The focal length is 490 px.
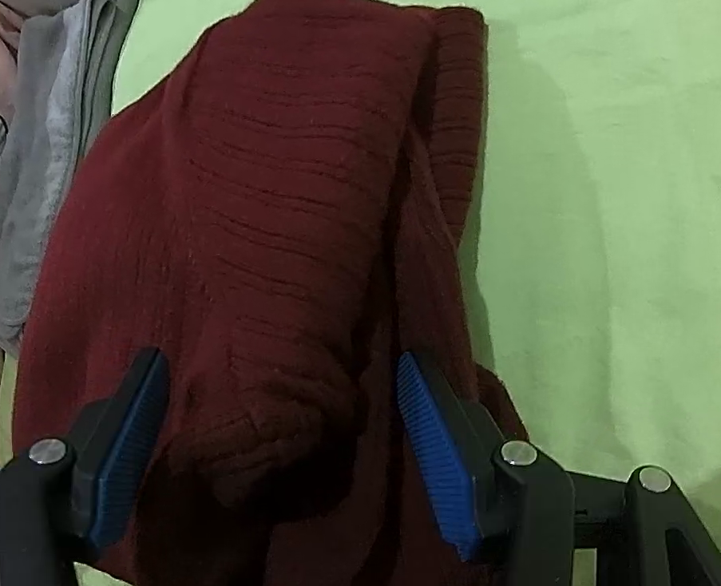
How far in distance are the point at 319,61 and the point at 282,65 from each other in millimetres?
14

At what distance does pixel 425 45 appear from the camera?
0.157 metres

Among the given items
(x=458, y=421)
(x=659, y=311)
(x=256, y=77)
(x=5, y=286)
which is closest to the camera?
(x=458, y=421)

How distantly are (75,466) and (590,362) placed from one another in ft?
0.423

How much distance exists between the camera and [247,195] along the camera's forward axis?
13.1 cm

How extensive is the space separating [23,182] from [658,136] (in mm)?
693

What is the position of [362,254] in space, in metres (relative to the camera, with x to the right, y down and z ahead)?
(0.001, -0.010, 0.126)

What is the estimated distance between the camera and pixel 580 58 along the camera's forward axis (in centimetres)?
15.0

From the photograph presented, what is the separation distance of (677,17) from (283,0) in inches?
5.95

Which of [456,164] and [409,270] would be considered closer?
[409,270]

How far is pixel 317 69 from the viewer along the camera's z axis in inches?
5.76

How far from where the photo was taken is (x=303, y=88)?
0.472ft

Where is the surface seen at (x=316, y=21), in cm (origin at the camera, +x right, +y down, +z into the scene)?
(-1.3, -9.8, 16.0)

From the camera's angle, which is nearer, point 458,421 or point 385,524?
point 458,421

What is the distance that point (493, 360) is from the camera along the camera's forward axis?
6.04 inches

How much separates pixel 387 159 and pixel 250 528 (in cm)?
10.7

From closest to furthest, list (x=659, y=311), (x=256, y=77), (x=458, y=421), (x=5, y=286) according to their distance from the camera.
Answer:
(x=458, y=421) < (x=659, y=311) < (x=256, y=77) < (x=5, y=286)

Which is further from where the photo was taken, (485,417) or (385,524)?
(385,524)

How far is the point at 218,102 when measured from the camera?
0.492 ft

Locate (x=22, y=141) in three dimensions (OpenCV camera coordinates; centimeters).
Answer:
(-48.3, -21.0, 56.4)

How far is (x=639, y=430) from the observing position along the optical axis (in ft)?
0.376

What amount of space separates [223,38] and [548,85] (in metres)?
0.124

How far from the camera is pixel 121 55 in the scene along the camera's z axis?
0.473 m
